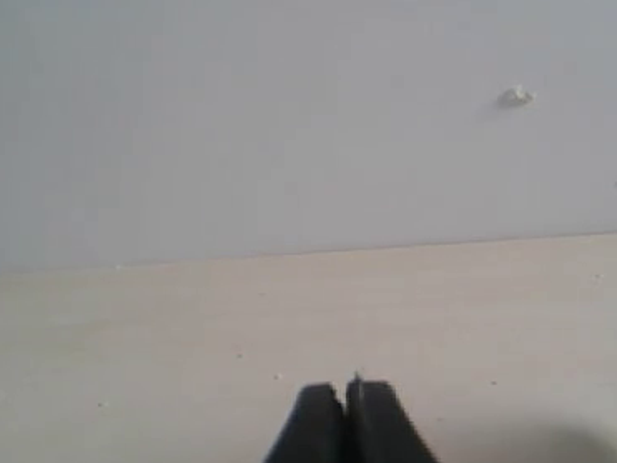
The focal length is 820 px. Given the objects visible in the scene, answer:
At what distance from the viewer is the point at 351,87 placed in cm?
63.8

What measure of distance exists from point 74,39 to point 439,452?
407 millimetres

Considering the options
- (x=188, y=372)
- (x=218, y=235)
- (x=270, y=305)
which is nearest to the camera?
(x=188, y=372)

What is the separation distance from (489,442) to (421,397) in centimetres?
5.7

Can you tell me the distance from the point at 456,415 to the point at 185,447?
0.527 feet

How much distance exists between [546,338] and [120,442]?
0.932 feet

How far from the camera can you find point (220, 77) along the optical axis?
0.639 m

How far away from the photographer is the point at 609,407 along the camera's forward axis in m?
0.478

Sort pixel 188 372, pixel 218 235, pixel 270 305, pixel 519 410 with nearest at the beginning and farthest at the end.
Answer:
pixel 519 410 < pixel 188 372 < pixel 270 305 < pixel 218 235

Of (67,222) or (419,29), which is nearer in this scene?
(419,29)

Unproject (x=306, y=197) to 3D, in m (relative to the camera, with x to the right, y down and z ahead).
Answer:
(-0.001, -0.029, 0.685)

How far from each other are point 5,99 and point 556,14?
1.409ft

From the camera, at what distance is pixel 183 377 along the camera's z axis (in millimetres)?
553

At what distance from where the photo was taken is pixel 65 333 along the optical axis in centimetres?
62.3

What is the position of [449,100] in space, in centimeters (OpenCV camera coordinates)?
(11.1, -10.3, 63.9)

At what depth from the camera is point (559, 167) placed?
2.170 feet

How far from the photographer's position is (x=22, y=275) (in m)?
0.728

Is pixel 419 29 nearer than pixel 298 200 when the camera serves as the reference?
Yes

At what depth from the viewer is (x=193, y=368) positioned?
56.0cm

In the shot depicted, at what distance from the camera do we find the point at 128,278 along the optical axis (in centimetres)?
70.1

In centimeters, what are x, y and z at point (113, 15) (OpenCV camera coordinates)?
(-14.6, -16.2, 62.1)

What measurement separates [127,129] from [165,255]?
0.390 feet

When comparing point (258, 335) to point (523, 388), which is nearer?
point (523, 388)
